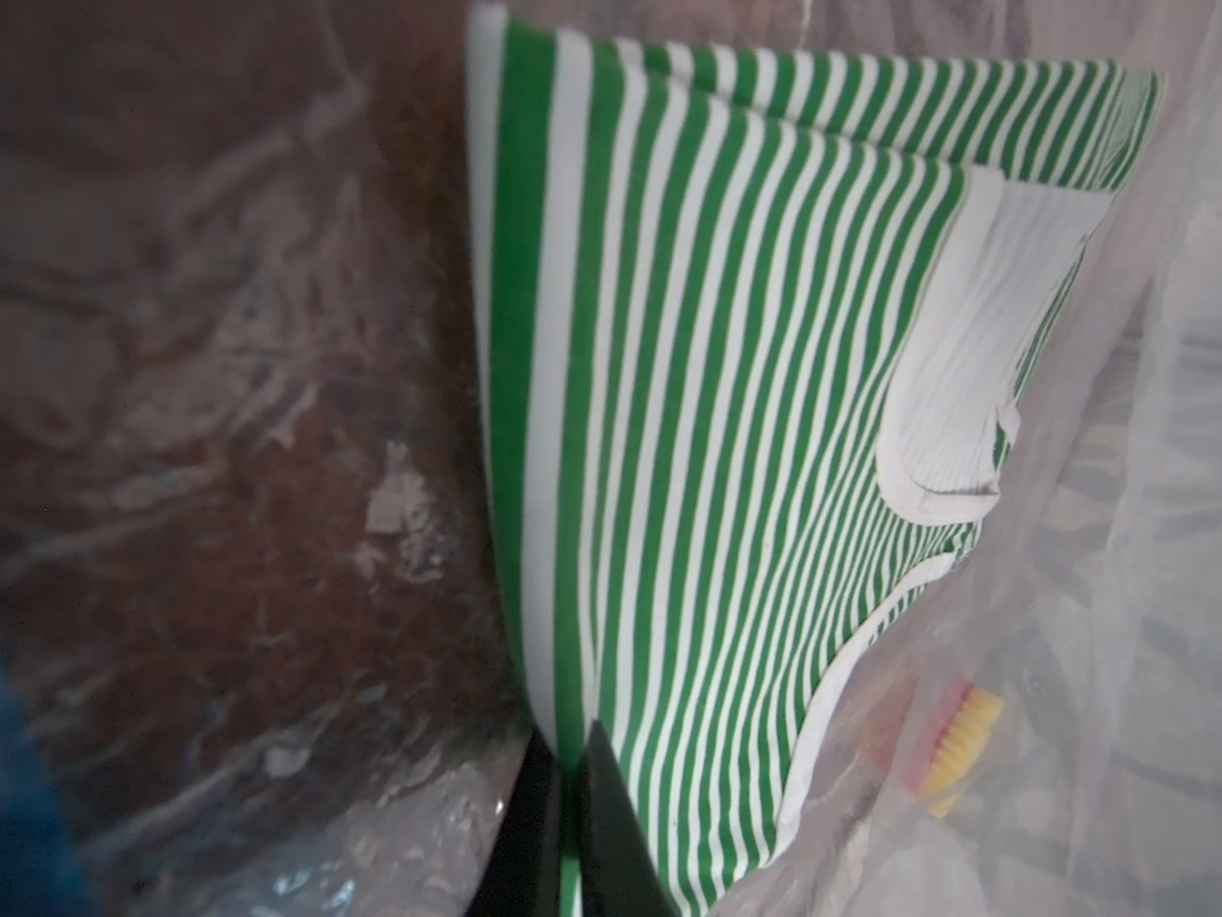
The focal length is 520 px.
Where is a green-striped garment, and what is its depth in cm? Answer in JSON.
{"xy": [780, 243], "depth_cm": 8.6}
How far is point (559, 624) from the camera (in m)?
0.083
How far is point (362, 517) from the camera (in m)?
0.064
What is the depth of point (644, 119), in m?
0.064
